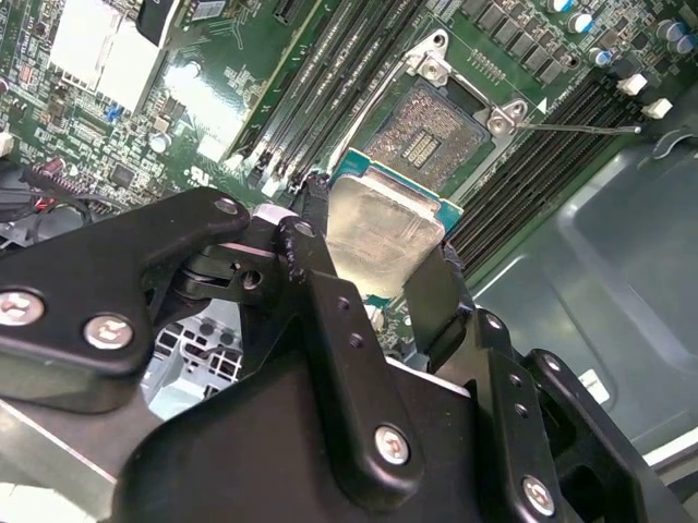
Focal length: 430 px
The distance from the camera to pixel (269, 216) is 122mm.
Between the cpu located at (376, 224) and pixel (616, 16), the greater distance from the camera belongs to pixel (616, 16).
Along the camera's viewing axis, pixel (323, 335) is 76mm out.
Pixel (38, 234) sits 268mm from the camera.
